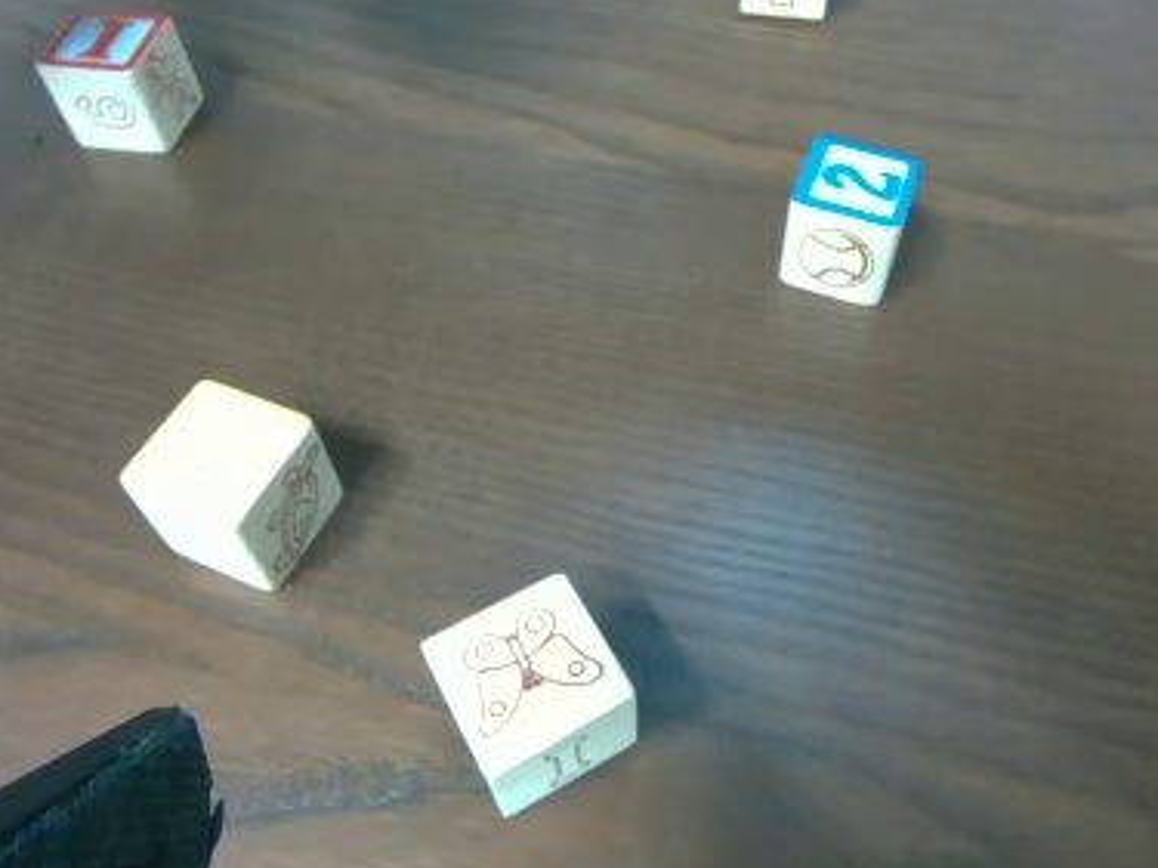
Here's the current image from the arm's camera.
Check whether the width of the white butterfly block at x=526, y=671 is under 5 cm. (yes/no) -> Yes
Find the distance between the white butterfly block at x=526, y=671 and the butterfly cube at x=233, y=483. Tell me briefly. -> It comes to 7.3 cm.
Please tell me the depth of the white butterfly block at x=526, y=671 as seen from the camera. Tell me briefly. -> Estimated at 18.4 cm.
